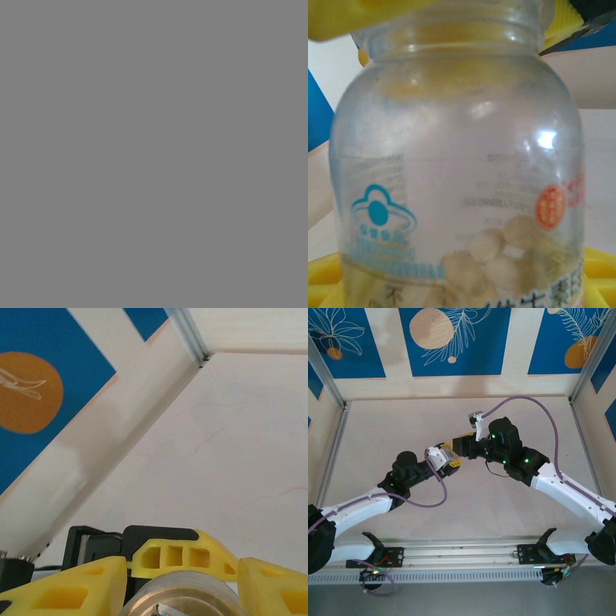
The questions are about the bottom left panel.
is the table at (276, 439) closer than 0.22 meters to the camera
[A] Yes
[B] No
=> B
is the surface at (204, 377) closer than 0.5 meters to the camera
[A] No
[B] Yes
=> A
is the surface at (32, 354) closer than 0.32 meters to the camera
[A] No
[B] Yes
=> A
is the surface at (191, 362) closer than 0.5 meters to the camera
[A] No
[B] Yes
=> A
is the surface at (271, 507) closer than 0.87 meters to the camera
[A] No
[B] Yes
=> B
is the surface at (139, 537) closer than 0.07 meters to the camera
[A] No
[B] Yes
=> A
